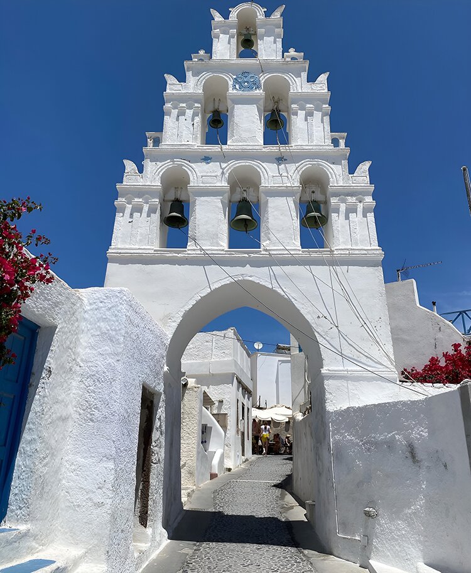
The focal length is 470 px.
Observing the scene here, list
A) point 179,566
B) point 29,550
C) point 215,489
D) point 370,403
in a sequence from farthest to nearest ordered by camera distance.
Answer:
1. point 215,489
2. point 370,403
3. point 179,566
4. point 29,550

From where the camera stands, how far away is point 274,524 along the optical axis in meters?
7.85

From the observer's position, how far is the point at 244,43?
989 centimetres

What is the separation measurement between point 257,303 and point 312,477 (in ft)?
10.4

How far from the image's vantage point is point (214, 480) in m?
13.5

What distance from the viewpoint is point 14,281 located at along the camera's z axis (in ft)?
10.5

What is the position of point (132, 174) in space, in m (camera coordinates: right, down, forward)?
(-1.79, -1.93, 8.07)

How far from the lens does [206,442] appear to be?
1442 centimetres

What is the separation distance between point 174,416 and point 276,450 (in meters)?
19.4

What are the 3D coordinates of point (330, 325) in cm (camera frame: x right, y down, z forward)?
(141, 58, 691)

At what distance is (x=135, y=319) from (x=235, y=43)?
22.7 feet

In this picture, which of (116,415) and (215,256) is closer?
(116,415)

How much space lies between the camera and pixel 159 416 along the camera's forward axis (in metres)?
6.38

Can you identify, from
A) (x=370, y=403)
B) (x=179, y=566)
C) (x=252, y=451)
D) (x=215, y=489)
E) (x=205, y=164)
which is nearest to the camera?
(x=179, y=566)

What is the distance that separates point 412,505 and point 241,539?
273 centimetres

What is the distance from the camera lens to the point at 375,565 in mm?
5125

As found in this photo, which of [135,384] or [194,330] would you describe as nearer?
[135,384]

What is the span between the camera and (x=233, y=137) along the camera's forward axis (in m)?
8.48

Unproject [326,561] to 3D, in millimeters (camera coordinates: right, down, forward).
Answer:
(1093, 3287, 5586)

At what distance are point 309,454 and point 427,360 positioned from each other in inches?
136

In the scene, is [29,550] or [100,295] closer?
[29,550]

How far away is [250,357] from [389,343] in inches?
817

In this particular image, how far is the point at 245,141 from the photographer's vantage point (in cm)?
845
